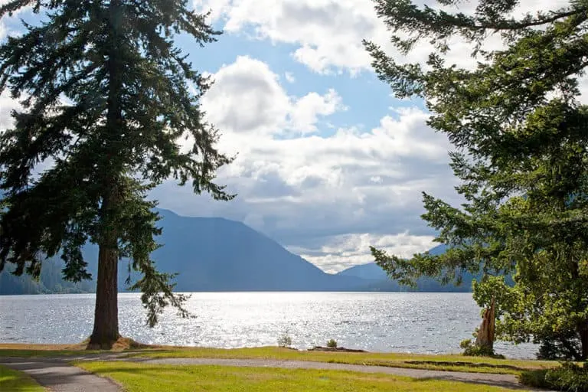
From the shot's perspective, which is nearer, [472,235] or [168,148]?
[472,235]

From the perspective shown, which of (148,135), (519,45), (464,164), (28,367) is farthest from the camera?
(148,135)

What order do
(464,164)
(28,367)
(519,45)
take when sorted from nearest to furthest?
(519,45), (464,164), (28,367)

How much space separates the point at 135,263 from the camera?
2788 cm

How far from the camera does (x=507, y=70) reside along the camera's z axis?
13445 mm

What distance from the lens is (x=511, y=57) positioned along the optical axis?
13.3 metres

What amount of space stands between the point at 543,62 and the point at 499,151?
2871 mm

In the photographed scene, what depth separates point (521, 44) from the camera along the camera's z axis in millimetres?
12984

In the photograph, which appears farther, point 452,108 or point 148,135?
point 148,135

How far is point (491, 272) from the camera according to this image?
61.9ft

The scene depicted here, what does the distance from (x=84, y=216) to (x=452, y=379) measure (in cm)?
1796

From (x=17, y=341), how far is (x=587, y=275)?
6144cm

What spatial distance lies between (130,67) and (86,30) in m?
2.96

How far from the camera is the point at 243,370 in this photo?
18.3 meters

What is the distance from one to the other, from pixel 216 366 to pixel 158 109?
14313 millimetres

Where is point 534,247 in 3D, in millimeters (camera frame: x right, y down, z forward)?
(5974, 1282, 12867)

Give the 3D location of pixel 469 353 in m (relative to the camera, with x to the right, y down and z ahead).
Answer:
(10.06, 9.01, 29.69)

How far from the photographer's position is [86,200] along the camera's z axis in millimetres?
24734

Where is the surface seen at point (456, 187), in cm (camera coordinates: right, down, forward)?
(622, -31, 1984)

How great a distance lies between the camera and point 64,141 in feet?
92.9

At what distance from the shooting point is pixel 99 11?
2647cm

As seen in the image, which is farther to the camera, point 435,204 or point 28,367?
point 28,367

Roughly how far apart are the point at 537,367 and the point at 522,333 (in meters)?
10.6
